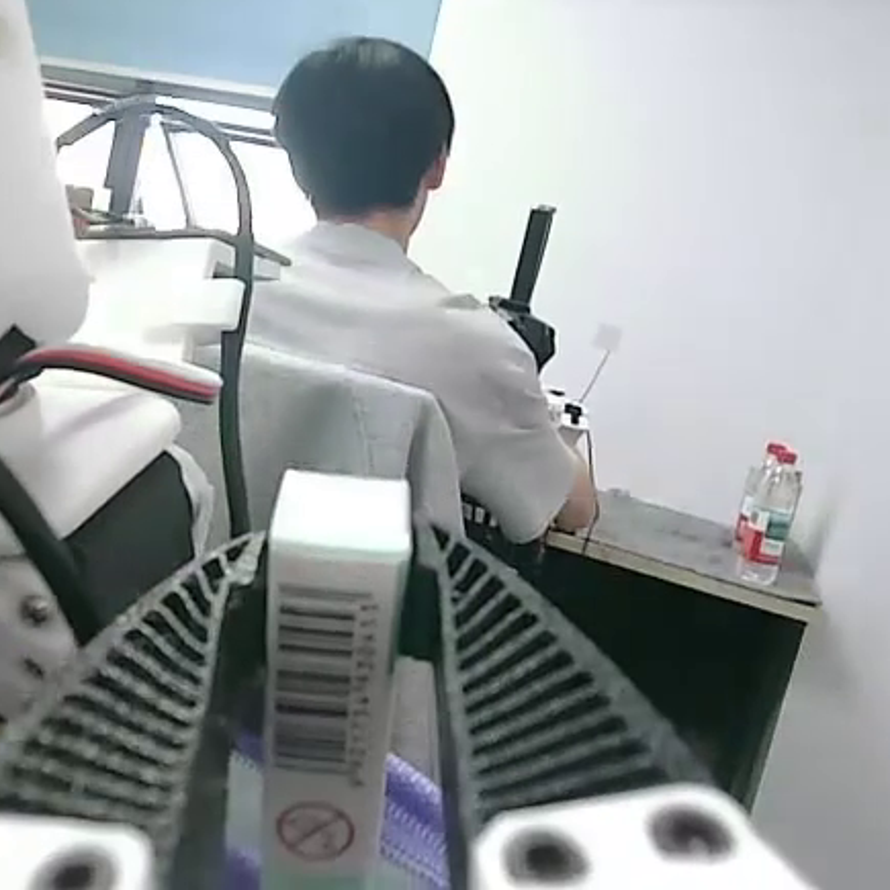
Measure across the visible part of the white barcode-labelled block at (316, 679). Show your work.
Actual size ≈ 1.8 cm
Edge pixels: (267, 678), (392, 682)
Apparent size = sqrt((392 - 267)^2 + (682 - 678)^2) = 125 px
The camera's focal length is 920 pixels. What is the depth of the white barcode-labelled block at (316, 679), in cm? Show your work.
Distance from the camera = focal length * actual size / apparent size = 920 * 1.8 / 125 = 13.2 cm
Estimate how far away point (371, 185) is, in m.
0.988
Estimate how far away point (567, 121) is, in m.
1.923
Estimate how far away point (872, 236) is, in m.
1.732
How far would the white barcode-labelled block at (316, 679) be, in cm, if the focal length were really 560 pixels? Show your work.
Distance from the camera = focal length * actual size / apparent size = 560 * 1.8 / 125 = 8.1 cm
